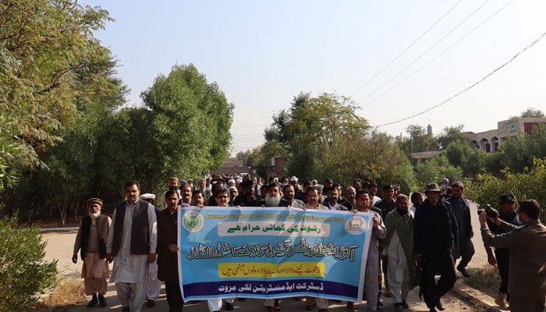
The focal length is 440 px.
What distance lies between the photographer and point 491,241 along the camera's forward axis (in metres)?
4.64

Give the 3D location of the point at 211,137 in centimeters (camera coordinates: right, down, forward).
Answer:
(-369, -110, 2622)

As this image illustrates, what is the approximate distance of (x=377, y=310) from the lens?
20.0ft

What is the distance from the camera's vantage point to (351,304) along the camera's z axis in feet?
20.0

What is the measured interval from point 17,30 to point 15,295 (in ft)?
20.8

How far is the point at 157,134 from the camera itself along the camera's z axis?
17.8 metres

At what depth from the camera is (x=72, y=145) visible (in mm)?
16859

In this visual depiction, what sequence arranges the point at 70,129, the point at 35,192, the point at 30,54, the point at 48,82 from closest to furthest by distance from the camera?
1. the point at 30,54
2. the point at 48,82
3. the point at 70,129
4. the point at 35,192

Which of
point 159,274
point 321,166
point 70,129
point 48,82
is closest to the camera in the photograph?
point 159,274

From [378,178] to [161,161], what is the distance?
1087cm

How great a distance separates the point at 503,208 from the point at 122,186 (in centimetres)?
1675

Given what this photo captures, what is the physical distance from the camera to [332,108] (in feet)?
128

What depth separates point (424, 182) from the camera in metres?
30.3

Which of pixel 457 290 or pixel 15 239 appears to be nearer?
pixel 15 239

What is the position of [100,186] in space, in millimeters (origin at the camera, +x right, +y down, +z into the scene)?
(-8047, 1435, 20266)

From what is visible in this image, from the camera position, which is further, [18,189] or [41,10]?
[18,189]

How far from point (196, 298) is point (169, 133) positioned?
1301cm

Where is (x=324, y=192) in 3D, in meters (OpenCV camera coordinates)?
(1.35, 0.94, 11.34)

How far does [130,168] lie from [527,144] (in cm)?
3093

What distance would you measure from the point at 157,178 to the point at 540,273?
1671cm

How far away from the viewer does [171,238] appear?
5656 millimetres

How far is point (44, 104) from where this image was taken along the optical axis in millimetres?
11039
